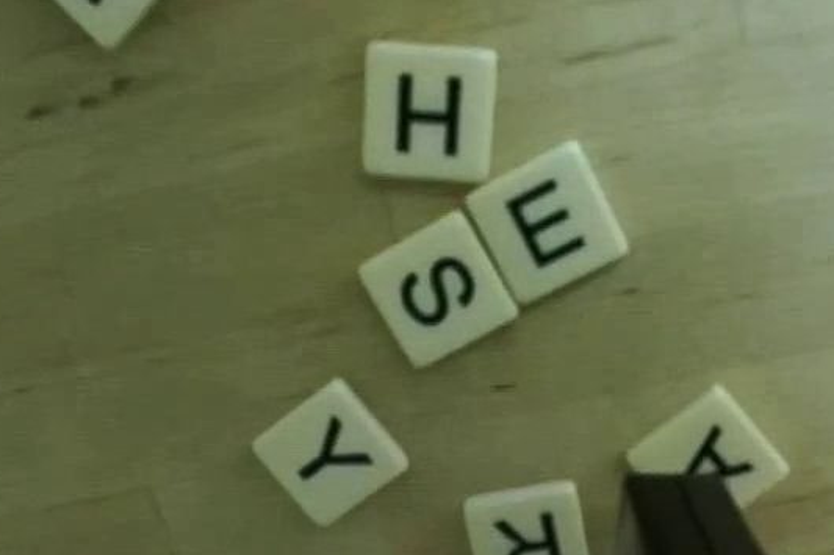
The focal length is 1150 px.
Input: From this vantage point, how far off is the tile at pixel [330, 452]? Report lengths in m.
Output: 0.185m
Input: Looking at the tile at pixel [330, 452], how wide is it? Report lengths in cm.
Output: 1.9cm
